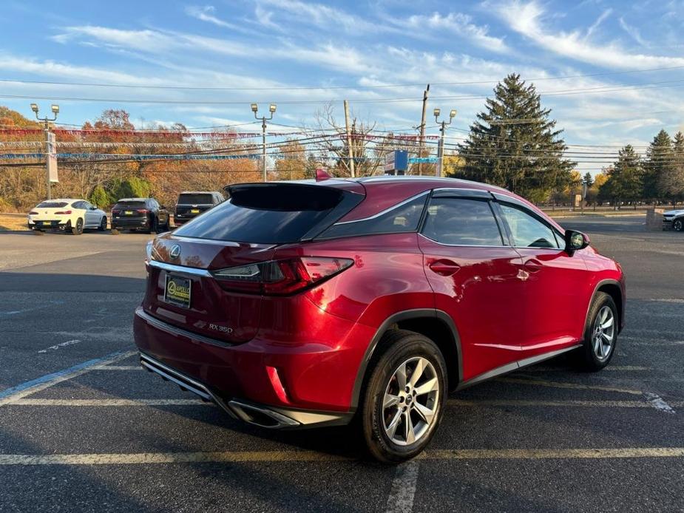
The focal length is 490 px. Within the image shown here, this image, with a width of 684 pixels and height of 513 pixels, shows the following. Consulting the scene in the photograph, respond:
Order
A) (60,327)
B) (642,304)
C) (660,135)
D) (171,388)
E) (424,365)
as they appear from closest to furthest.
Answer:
(424,365) → (171,388) → (60,327) → (642,304) → (660,135)

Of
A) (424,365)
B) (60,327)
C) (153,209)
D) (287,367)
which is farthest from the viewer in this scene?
(153,209)

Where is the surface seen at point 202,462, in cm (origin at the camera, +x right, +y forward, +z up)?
(-84, 297, -124)

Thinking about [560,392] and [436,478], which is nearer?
[436,478]

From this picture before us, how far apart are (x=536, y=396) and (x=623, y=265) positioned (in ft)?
32.4

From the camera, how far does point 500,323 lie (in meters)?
3.47

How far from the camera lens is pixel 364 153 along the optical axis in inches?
1507

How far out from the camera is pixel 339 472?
2859 millimetres

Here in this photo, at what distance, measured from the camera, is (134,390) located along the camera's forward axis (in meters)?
4.07

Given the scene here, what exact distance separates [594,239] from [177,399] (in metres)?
20.2

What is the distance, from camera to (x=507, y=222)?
3.82 m

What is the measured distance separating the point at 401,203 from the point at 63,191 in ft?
174

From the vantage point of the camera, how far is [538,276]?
380 cm

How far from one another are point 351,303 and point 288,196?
850 millimetres

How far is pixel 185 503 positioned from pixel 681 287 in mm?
9638

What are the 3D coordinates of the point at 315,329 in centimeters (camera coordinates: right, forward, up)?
(-14, 253, -37)

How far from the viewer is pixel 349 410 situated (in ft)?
8.78

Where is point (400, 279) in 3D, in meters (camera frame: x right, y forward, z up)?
(0.34, 2.84, -0.13)

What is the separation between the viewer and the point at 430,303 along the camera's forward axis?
2.96 metres

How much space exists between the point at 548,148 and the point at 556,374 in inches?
2391

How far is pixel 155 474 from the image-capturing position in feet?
9.23

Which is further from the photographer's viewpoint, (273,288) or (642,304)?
(642,304)

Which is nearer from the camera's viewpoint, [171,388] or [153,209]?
[171,388]
